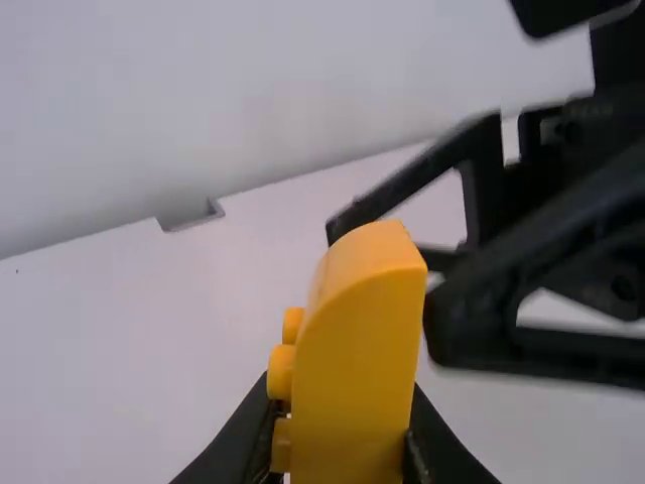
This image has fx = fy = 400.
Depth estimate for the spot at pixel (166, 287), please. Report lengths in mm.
348 mm or so.
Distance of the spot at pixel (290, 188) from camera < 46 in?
Yes.
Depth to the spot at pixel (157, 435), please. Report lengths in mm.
I'd estimate 261 mm.
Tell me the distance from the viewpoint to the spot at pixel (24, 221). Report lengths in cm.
Looks like 36.1 cm.
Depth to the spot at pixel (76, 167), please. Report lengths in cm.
The depth is 35.7 cm.
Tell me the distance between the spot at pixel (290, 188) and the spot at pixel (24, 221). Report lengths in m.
Just about 0.267 m.
